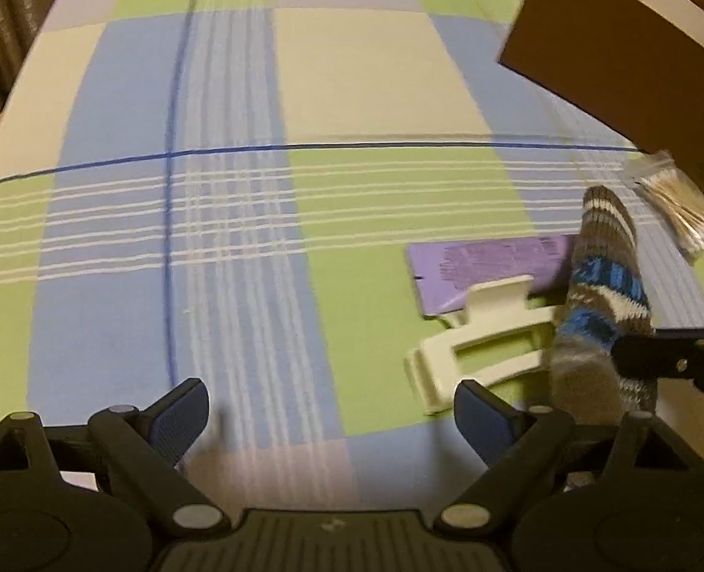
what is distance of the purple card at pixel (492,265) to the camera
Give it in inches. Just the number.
9.1

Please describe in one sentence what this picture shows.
A black gripper is positioned over a checked cloth on which lie a white claw-shaped clip, a flat purple item, a striped knitted item and a clear bag of thin sticks, with part of a brown object in the corner.

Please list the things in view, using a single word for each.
Gripper, tablecloth, clip, packet, knitwear, bag, sticks

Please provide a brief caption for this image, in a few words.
Gripper above assorted household items

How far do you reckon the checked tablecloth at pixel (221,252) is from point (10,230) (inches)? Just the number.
5.1

